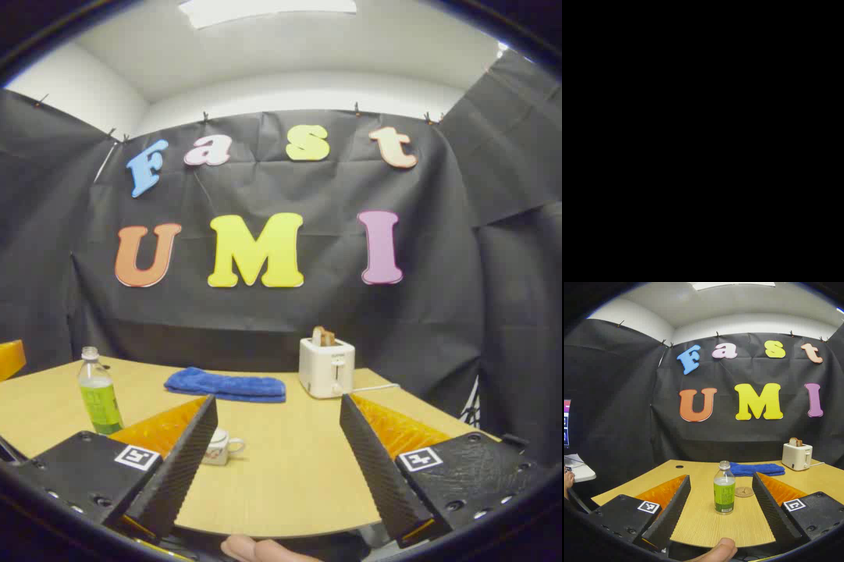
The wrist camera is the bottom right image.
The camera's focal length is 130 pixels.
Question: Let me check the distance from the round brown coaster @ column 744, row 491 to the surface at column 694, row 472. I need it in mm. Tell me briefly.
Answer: Straight line: 318 millimetres.

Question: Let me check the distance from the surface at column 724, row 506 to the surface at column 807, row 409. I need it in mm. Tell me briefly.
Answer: Straight line: 867 millimetres.

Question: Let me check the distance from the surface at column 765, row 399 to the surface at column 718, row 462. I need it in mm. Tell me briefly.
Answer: Straight line: 578 millimetres.

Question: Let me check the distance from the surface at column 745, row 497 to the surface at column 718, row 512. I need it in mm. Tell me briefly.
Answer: Straight line: 143 millimetres.

